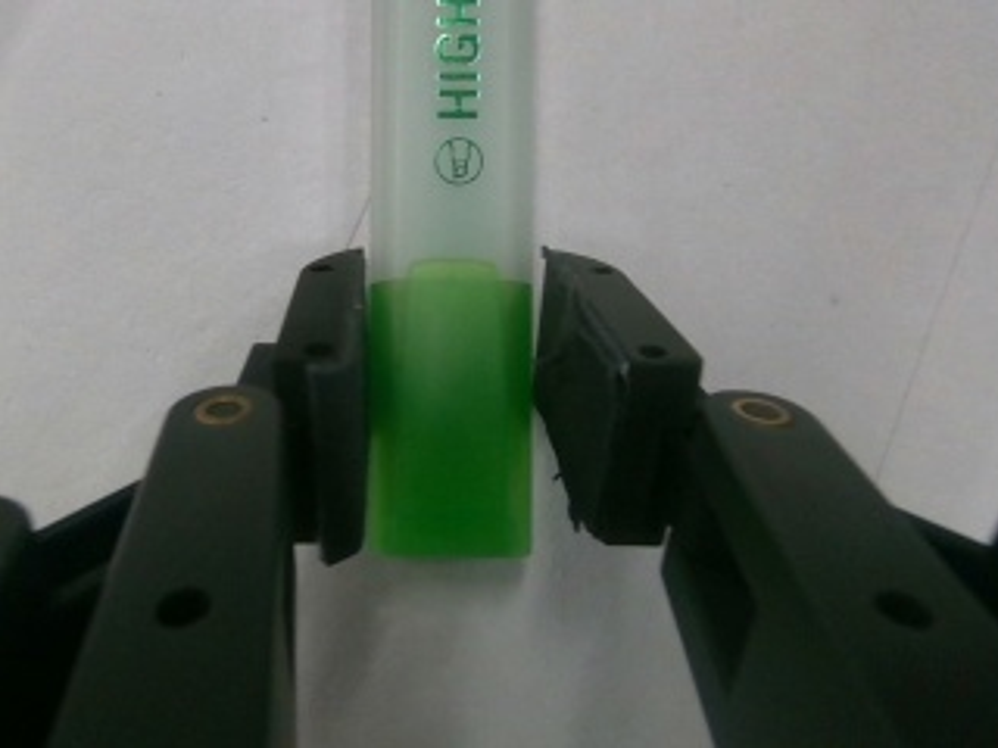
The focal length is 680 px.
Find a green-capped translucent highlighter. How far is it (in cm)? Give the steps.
Location: (450, 45)
Opposite edges: (372, 278), (528, 278)
Apparent size = 528 - 372 = 156 px
Actual size ~ 2.2 cm
Depth = focal length * actual size / apparent size = 680 * 2.2 / 156 = 9.6 cm
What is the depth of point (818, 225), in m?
0.109
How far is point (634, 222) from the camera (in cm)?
11.0
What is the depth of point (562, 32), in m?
0.112
